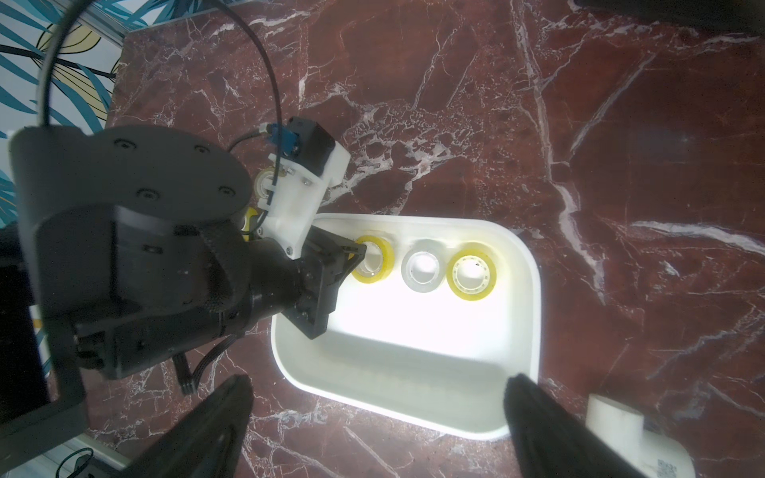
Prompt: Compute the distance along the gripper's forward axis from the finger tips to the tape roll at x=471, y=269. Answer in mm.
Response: 176 millimeters

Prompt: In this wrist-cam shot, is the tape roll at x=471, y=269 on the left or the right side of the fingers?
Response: right

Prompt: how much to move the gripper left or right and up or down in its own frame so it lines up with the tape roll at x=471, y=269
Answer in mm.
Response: right by 99 millimeters; down by 69 millimeters

